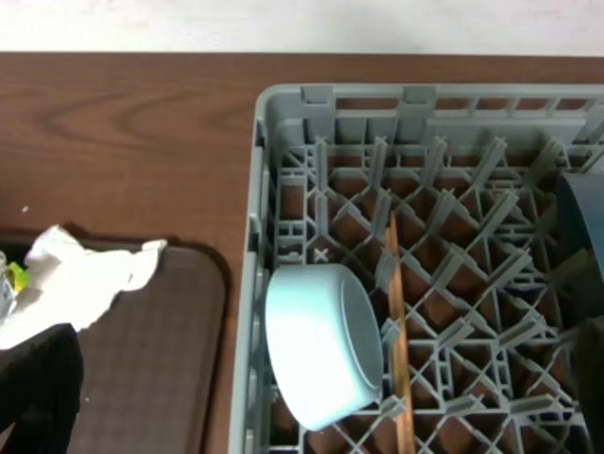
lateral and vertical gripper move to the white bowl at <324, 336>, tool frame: 1 cm left, then 14 cm down.
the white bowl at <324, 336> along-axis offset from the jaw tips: 17 cm.
